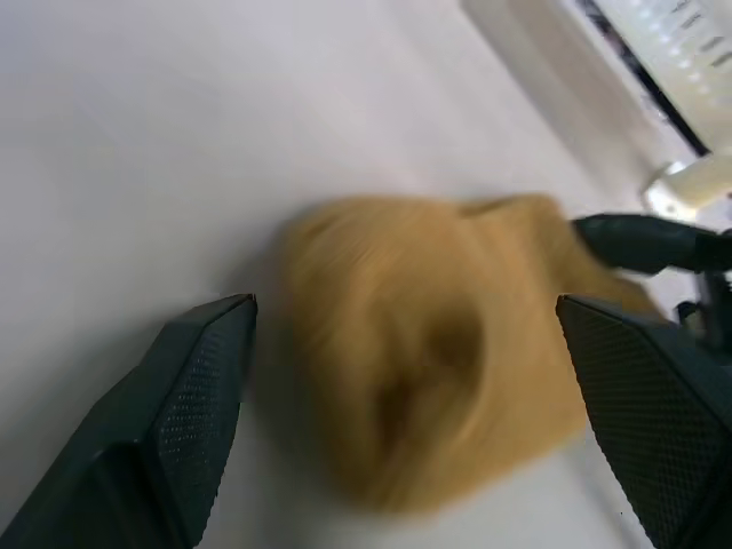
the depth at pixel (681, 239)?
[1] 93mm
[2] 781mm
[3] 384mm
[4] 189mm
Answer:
4
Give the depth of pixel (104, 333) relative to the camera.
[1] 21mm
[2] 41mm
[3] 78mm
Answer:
3
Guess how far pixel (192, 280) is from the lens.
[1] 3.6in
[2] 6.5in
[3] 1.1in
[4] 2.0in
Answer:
1
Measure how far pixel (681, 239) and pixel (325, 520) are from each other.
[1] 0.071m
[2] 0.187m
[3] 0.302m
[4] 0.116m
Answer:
2
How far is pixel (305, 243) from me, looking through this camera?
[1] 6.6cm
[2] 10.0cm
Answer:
2
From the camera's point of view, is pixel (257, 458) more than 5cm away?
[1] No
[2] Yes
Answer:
2
